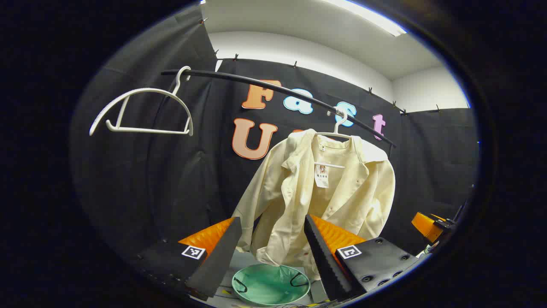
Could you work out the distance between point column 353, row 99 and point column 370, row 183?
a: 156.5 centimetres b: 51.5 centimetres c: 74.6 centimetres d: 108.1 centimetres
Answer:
d
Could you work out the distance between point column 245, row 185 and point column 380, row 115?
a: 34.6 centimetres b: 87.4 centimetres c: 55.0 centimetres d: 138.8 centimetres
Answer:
d
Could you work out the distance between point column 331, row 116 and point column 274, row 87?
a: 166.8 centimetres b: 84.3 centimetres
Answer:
b
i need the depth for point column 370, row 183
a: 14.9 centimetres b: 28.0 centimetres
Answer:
b
